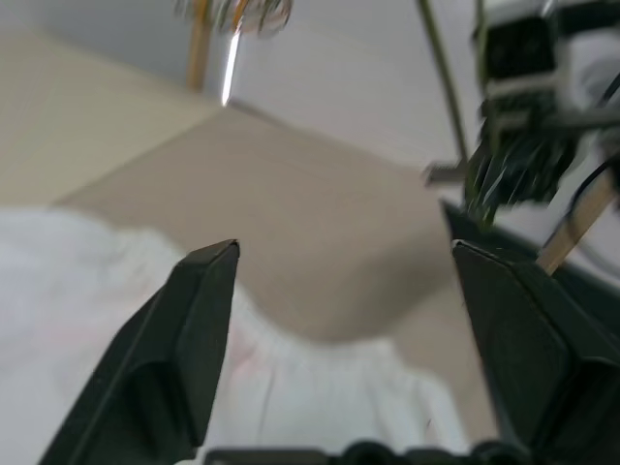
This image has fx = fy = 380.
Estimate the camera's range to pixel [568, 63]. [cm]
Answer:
19.5
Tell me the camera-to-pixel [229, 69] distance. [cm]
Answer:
77.1
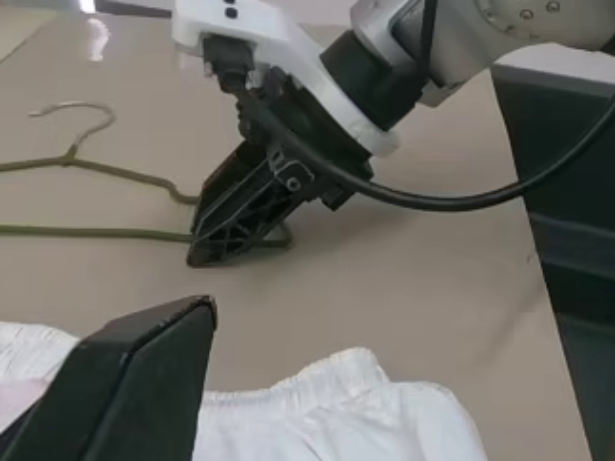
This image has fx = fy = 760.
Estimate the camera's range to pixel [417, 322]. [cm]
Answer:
35.8
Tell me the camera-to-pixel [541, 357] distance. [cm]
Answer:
33.4
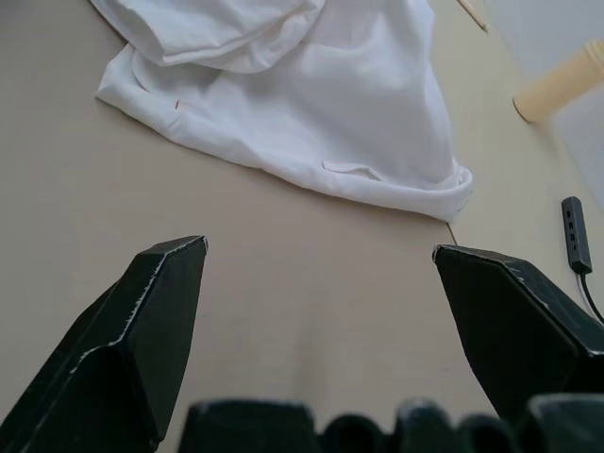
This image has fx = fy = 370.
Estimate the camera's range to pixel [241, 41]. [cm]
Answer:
19.9
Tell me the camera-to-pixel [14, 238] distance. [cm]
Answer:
13.8
